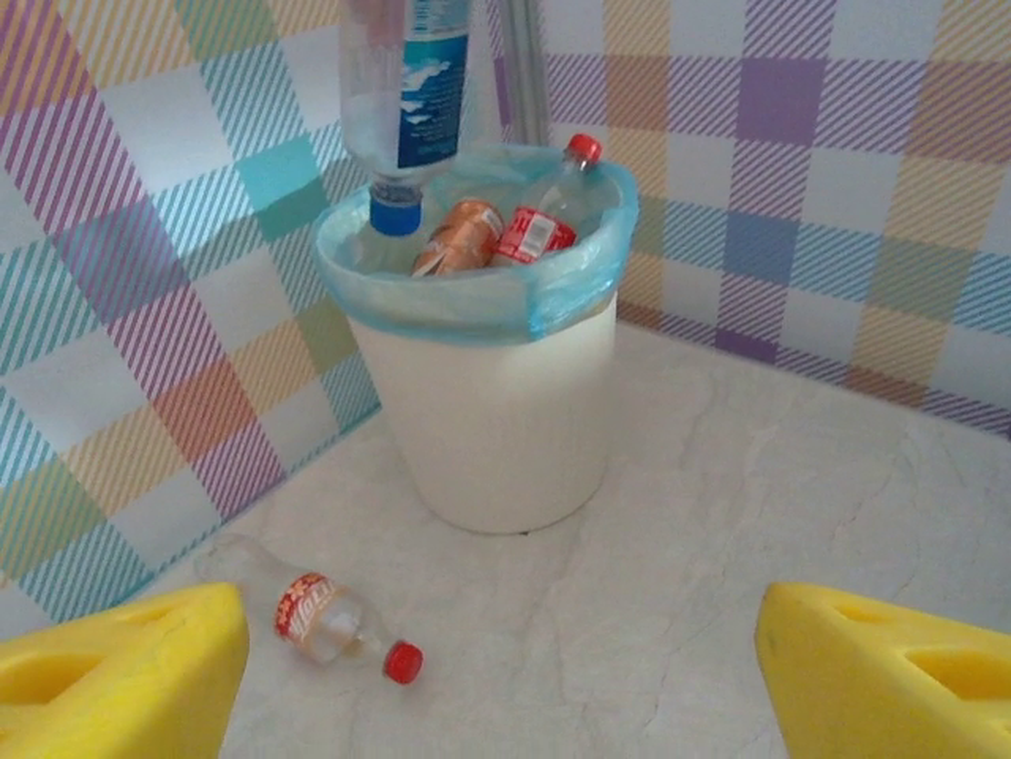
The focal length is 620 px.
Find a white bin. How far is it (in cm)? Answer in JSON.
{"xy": [499, 426], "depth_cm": 52.4}
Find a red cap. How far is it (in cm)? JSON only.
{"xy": [405, 660], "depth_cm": 48.9}
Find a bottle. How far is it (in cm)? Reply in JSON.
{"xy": [318, 615], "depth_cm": 51.3}
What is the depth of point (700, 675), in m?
0.490
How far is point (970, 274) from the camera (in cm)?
64.1
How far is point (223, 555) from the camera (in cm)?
58.5
